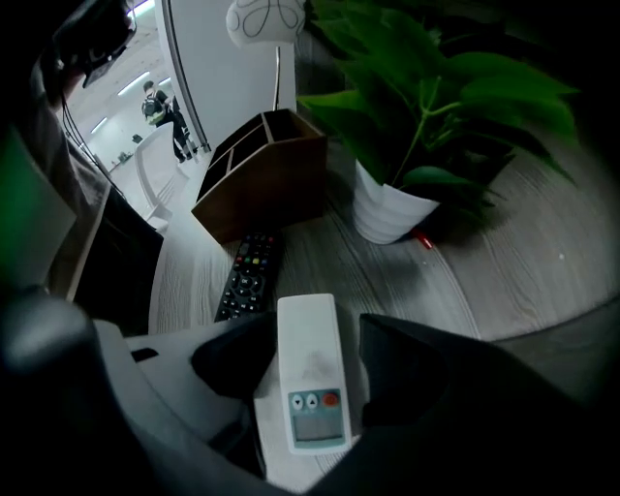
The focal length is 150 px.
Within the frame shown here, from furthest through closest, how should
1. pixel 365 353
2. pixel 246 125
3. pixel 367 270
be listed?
pixel 246 125, pixel 367 270, pixel 365 353

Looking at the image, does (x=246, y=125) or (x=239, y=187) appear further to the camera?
(x=246, y=125)

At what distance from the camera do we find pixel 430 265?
157 millimetres

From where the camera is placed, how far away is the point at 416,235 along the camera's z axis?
17.8 cm

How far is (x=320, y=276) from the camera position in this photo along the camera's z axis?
15.6 centimetres

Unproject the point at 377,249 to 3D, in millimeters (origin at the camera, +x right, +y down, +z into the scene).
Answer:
(75, 6, 170)

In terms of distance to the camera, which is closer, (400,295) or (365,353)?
(365,353)

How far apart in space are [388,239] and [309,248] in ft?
0.311

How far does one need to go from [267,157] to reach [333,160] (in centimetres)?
23.4

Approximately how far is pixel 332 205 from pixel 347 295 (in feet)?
0.436

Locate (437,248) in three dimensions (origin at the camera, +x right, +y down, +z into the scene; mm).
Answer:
(172, 5, 171)

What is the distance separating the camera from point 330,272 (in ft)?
0.519

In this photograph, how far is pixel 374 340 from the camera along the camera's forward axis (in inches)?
2.64

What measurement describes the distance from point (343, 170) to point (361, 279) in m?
0.229

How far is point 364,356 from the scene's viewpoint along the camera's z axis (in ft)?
0.248

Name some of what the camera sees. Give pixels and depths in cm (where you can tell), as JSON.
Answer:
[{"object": "black remote control", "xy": [250, 274]}, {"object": "white remote control", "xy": [310, 373]}, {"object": "grey wooden tabletop", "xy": [542, 262]}, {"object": "brown wooden organiser box", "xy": [256, 169], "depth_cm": 12.5}, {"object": "white pot", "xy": [393, 208], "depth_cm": 11.7}]

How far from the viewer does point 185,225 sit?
228mm

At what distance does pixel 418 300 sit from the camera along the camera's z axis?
0.136m
